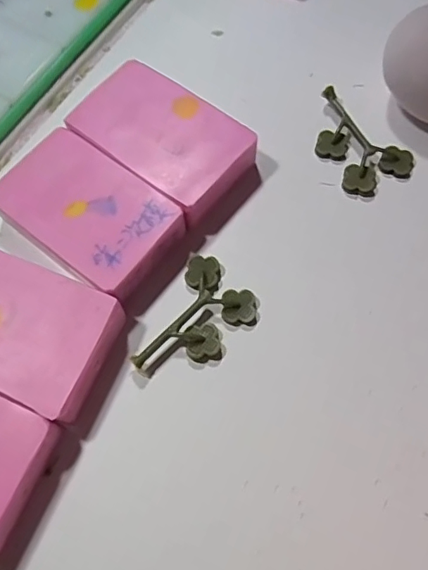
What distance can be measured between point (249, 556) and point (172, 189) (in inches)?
5.10

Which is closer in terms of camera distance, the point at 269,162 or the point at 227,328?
the point at 227,328

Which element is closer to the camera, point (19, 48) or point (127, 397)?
point (127, 397)

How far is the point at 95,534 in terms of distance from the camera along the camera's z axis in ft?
0.58

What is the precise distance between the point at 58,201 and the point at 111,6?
0.12 meters

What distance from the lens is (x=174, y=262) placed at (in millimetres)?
210

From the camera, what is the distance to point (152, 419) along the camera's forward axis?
0.19 m

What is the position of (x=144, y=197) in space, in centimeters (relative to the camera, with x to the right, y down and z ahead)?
(-2.7, -3.4, 20.0)

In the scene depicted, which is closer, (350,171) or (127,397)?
(127,397)

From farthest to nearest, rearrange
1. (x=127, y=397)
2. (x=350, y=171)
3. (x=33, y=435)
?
1. (x=350, y=171)
2. (x=127, y=397)
3. (x=33, y=435)

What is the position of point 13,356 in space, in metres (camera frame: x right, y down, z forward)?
(-0.068, 0.024, 0.180)

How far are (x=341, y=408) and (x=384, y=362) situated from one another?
0.077ft

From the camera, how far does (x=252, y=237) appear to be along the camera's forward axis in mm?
215

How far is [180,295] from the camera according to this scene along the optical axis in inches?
8.09

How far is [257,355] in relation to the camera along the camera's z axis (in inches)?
7.75

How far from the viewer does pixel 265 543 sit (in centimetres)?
17.5

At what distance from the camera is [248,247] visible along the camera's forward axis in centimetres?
21.4

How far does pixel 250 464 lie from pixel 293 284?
6.8 centimetres

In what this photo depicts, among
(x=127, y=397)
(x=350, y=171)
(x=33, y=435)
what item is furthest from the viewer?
(x=350, y=171)

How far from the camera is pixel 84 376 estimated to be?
0.18 m

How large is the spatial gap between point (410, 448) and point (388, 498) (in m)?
0.02

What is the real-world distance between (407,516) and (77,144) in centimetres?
18.0

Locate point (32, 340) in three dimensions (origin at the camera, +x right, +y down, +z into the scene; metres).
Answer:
(-0.062, 0.019, 0.182)
